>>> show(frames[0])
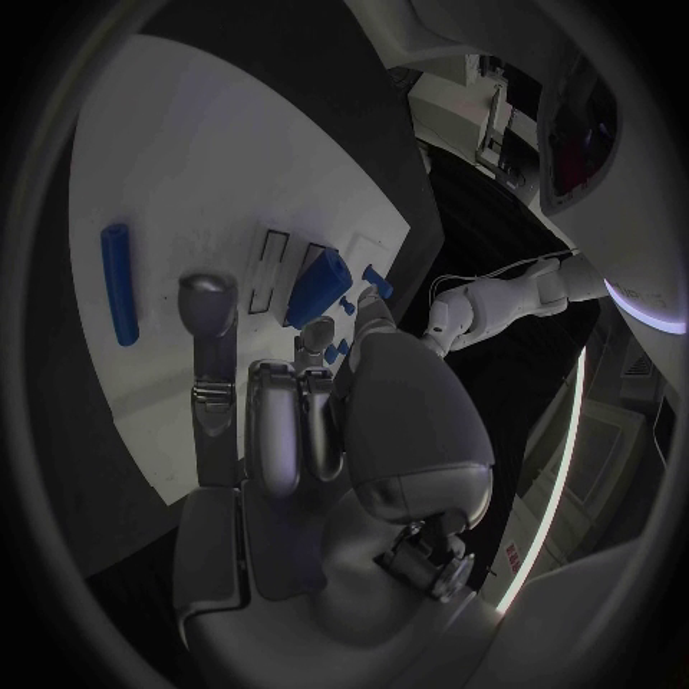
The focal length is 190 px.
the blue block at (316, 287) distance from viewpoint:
15 cm
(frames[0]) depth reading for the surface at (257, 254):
13 cm
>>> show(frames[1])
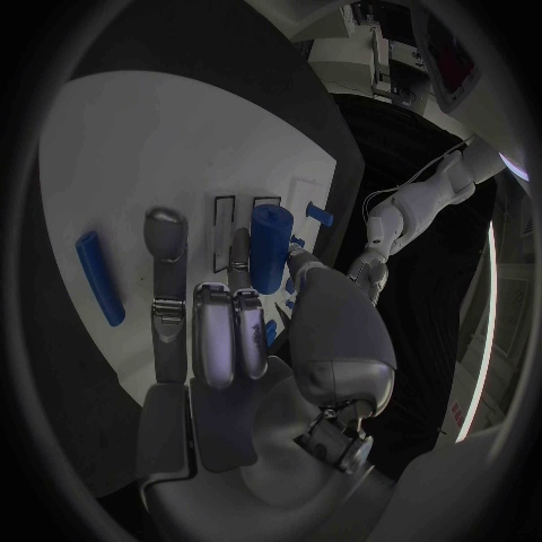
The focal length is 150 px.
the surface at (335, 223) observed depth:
44 cm
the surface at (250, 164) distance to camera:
13 cm
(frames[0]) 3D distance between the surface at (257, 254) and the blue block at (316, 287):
5 cm
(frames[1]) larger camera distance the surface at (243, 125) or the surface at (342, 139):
The surface at (342, 139)
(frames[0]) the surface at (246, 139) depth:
8 cm
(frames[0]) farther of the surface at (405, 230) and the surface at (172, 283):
The surface at (405, 230)
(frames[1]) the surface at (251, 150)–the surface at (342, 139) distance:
27 cm
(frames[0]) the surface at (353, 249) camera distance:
21 cm
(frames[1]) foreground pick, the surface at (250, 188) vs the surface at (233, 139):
The surface at (233, 139)
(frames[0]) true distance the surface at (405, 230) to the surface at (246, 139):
29 cm
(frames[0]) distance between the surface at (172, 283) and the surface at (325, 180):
13 cm
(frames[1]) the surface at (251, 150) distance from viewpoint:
12 cm
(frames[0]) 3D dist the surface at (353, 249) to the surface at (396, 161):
11 cm
